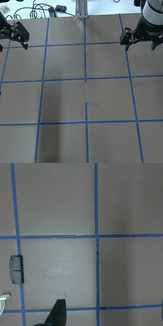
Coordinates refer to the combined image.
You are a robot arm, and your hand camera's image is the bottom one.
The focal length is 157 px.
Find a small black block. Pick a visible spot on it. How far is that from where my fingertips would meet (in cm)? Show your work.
Where the fingertips would meet: at (113, 301), depth ≈ 16.0 cm
Small black block: at (16, 269), depth ≈ 48.1 cm
Forward = object depth − fingertip depth = 48.1 − 16.0 = 32.1 cm
Right of the fingertips ≈ -26.9 cm
Down from the fingertips ≈ 1.7 cm
Straight-line distance = √(forward² + right² + down²) = √(32.1² + (-26.9)² + 1.7²) = 41.9 cm
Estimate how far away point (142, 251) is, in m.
0.50
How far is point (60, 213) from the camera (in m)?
0.47
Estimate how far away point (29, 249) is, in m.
0.48
